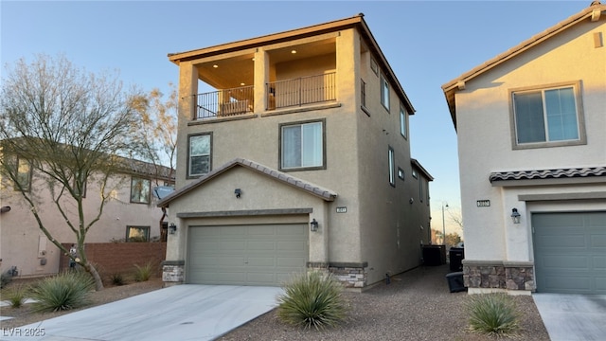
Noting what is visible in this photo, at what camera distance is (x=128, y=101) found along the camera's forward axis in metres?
15.7

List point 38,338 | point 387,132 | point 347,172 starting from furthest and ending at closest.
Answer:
point 387,132
point 347,172
point 38,338

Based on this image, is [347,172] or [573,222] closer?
[573,222]

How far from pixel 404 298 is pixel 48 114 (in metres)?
12.4

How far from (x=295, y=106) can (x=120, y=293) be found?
857cm

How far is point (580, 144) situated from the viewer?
11.4 metres

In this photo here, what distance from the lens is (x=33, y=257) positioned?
1938 centimetres

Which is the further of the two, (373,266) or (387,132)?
(387,132)

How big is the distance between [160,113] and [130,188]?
468 cm

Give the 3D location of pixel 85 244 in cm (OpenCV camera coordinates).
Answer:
(-895, 306, 1770)

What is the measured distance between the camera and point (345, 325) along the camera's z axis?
871 cm

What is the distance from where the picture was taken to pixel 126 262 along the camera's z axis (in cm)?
1942

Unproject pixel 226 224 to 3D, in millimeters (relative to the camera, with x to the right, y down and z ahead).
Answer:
(-2636, 1850, 14859)

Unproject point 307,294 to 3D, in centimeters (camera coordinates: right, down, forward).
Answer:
(9, 255, 885)

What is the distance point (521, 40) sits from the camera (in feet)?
39.7

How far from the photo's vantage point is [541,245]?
1145 cm

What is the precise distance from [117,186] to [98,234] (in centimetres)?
622

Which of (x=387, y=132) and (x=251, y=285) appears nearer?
(x=251, y=285)

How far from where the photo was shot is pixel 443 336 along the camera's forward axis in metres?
7.71

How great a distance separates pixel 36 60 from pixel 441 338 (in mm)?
14555

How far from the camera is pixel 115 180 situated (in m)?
19.3

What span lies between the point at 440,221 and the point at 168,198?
37269 mm

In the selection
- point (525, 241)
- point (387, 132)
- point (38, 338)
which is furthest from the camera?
point (387, 132)
